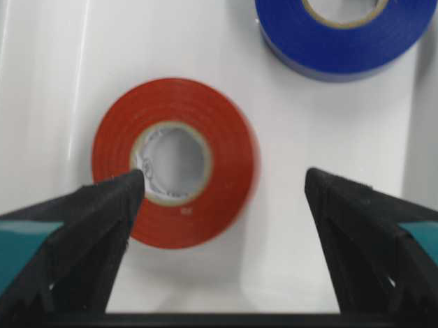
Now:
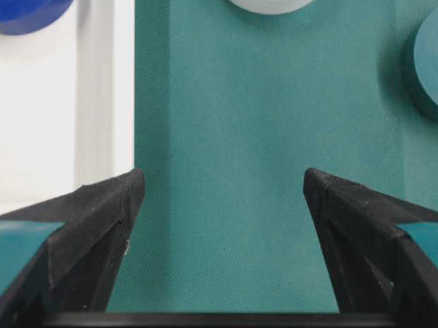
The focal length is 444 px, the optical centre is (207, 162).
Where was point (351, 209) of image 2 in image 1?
on the gripper
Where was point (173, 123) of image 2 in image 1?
out of view
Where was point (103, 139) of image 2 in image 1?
hidden
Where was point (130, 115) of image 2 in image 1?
out of view
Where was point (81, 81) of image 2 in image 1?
[412, 155]
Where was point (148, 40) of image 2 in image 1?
out of view
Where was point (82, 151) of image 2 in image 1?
hidden
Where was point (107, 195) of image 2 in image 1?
on the gripper
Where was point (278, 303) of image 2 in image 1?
out of view
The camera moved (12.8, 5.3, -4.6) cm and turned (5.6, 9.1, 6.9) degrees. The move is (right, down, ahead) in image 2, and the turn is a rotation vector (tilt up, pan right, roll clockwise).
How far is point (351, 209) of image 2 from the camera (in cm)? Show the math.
Same point in image 1: it moves with the camera, so can't triangulate
Depth ≈ 11.8 cm
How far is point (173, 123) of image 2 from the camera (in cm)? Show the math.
Same point in image 1: out of view, so can't triangulate
Depth ≈ 24.6 cm
